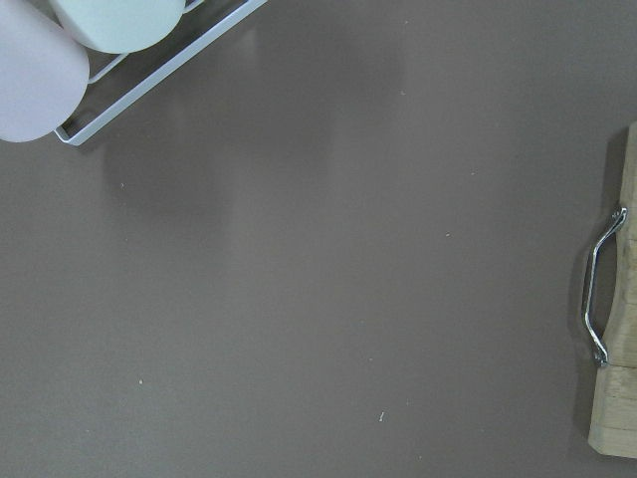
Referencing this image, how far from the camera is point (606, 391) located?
32.8cm

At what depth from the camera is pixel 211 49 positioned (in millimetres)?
351

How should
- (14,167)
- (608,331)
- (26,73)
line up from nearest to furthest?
(26,73) → (608,331) → (14,167)

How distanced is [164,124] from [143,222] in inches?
3.01

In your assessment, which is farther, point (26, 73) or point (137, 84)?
point (137, 84)

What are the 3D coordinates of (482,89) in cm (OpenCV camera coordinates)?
(12.0, -11.3, 34.2)

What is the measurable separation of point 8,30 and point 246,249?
19.4cm

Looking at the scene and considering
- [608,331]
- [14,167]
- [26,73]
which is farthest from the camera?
[14,167]

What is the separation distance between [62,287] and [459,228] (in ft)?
1.012

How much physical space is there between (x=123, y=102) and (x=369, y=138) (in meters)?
0.186

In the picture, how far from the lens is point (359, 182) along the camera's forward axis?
0.348m

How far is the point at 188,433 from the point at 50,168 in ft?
0.761

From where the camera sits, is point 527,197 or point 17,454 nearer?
point 527,197

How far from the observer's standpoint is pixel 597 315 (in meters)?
0.341

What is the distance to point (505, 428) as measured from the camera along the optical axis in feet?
1.137

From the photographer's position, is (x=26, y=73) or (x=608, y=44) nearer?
(x=26, y=73)

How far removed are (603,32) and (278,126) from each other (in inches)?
9.77

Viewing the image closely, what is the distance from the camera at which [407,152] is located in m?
0.345

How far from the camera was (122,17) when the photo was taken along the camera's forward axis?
251mm

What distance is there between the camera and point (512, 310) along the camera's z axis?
34.4 centimetres

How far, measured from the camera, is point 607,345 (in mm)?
332

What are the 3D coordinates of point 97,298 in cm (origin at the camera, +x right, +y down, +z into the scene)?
(-17.2, 4.4, 36.0)

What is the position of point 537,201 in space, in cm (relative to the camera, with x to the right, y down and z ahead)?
(16.1, -3.0, 34.1)
